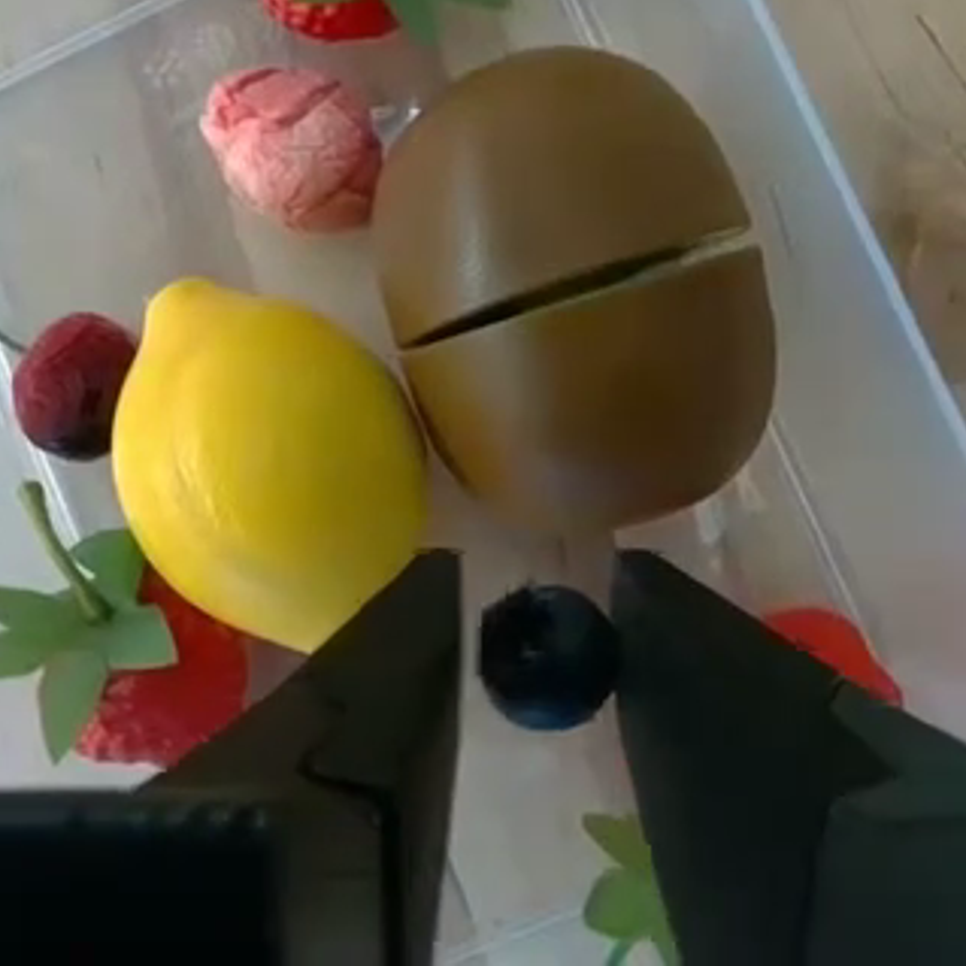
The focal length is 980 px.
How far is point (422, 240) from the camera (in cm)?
12.6
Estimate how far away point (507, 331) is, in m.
0.122
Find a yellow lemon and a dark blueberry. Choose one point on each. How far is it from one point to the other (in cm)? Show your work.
Yellow lemon: at (271, 467), depth: about 12.8 cm
Dark blueberry: at (549, 661), depth: about 9.6 cm
Gap across the image: about 3.8 cm
Depth gap = 12.8 - 9.6 = 3.2 cm
Distance = sqrt(gap across the image^2 + depth gap^2) = sqrt(3.8^2 + 3.2^2) = 5.0 cm
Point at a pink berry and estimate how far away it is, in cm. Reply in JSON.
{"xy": [292, 143], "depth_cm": 14.3}
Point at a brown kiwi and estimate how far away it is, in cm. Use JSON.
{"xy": [579, 286], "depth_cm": 11.9}
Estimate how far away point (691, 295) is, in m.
0.117
